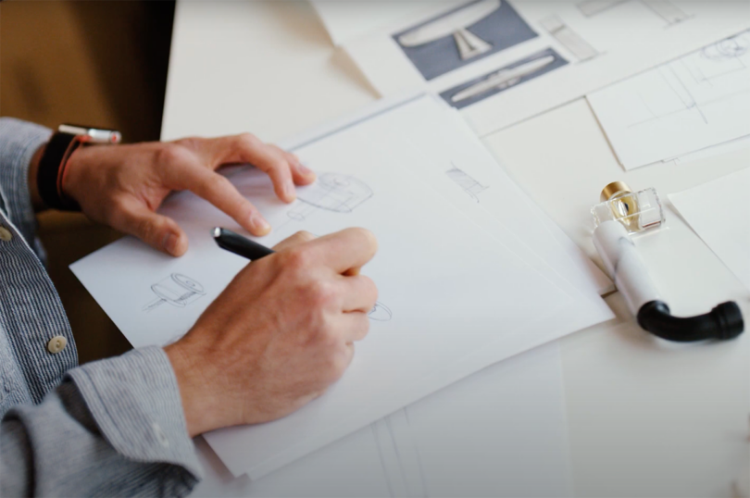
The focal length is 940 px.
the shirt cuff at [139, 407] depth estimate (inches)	23.5
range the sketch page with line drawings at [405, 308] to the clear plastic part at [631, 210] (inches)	6.9
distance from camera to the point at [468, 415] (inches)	23.7
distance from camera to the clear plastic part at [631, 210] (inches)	26.3
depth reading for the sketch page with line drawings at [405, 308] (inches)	25.8
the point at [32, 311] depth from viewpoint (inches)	28.3
